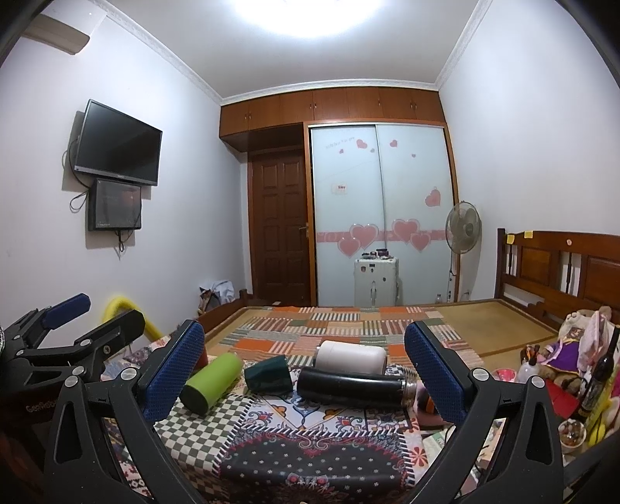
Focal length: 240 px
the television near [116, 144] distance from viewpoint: 0.98 metres.
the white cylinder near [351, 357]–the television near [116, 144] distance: 1.58 metres.
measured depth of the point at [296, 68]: 1.84 metres.
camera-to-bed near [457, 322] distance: 1.08 metres.
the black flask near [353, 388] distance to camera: 0.35 metres.
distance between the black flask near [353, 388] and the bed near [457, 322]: 1.06 metres.
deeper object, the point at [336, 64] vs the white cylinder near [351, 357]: The point at [336, 64].
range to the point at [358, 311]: 1.46 metres.
